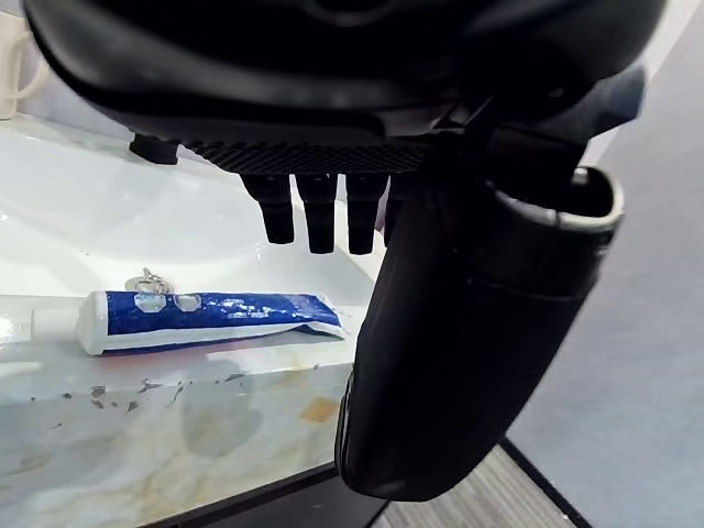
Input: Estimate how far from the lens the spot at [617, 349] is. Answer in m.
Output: The spot at [617, 349] sits about 1.335 metres away.
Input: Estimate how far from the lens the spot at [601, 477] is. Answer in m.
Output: The spot at [601, 477] sits about 1.352 metres away.
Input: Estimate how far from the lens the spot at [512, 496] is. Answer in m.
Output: The spot at [512, 496] sits about 1.290 metres away.
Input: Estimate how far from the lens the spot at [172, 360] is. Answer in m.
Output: The spot at [172, 360] sits about 0.202 metres away.
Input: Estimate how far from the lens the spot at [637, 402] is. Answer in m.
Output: The spot at [637, 402] sits about 1.282 metres away.
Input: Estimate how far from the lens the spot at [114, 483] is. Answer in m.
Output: The spot at [114, 483] sits about 0.210 metres away.
